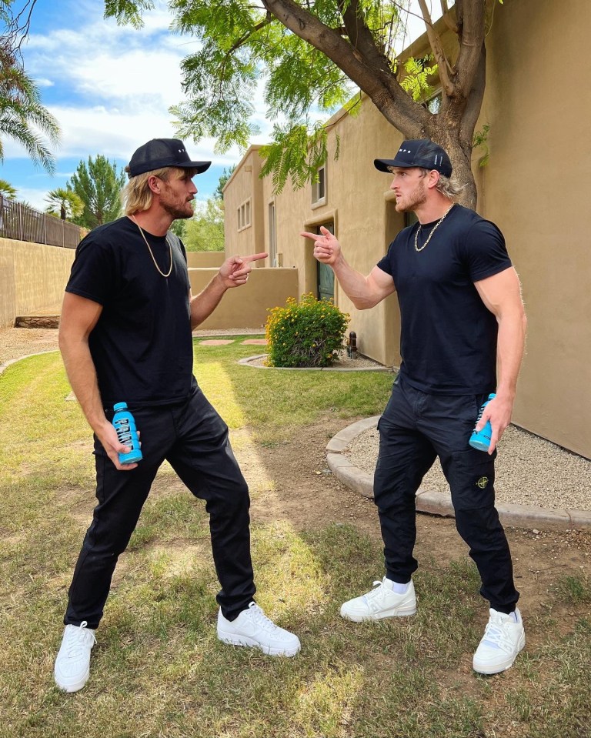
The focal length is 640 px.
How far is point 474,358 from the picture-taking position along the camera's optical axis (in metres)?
2.66

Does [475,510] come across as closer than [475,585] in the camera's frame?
Yes

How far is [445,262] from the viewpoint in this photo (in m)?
2.63

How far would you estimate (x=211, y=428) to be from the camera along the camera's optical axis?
2.79 meters

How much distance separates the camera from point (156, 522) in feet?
14.0

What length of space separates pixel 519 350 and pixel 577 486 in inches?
99.6

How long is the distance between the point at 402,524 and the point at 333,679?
778 millimetres

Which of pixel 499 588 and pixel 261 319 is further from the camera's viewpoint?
pixel 261 319

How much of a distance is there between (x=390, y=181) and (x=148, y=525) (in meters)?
6.92

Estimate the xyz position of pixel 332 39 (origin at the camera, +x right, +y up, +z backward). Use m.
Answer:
(0.30, 2.73, -5.33)

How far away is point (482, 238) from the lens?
2533mm

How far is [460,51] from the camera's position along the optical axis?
5215 millimetres

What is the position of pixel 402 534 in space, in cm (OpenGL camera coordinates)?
(51, -78, -304)

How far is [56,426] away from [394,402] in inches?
198

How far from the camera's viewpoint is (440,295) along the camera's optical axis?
2.68 metres

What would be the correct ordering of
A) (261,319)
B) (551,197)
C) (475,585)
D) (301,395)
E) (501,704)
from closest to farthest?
1. (501,704)
2. (475,585)
3. (551,197)
4. (301,395)
5. (261,319)

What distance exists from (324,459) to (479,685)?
319cm

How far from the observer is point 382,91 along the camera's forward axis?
5.46m

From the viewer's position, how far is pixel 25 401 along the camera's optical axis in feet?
27.3

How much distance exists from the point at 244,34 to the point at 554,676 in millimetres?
6267

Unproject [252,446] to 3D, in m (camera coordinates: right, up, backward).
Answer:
(-0.41, -0.74, -6.11)

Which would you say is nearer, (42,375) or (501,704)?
(501,704)

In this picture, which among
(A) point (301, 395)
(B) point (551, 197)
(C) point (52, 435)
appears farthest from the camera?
(A) point (301, 395)
